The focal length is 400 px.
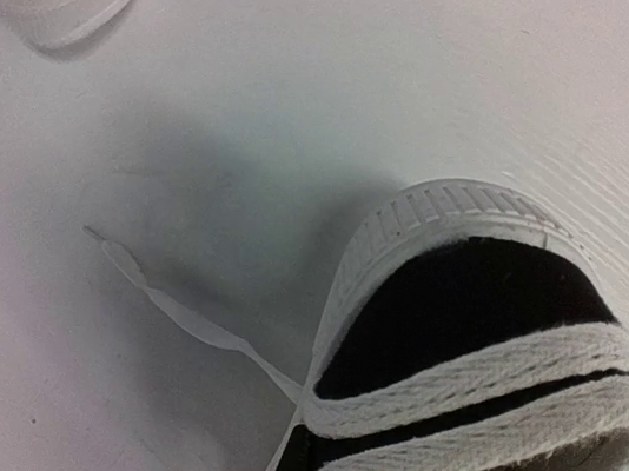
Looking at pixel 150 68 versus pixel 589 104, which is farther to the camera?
pixel 150 68

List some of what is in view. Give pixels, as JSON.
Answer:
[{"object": "ribbed toe cap", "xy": [451, 211]}]

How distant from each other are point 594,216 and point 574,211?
0.012 m

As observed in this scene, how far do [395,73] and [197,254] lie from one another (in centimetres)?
12.3

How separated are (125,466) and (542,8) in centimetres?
33.4

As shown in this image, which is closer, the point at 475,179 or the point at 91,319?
the point at 475,179

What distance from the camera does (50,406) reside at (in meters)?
0.189

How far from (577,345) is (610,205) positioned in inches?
5.48

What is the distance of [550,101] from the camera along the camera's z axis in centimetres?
16.1

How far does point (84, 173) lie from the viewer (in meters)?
0.189

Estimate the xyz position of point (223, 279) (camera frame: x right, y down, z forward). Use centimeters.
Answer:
(-4.1, 2.0, 17.7)

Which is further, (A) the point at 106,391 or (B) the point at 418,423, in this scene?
(A) the point at 106,391

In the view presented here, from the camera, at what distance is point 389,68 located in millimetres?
171

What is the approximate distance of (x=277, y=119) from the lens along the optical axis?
17.6cm

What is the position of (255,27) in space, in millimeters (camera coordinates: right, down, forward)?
(-30, -103, 179)

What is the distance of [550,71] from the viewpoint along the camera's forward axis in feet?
0.528

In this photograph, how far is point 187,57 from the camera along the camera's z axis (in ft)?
0.601

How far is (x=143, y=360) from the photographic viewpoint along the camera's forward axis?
0.595 ft
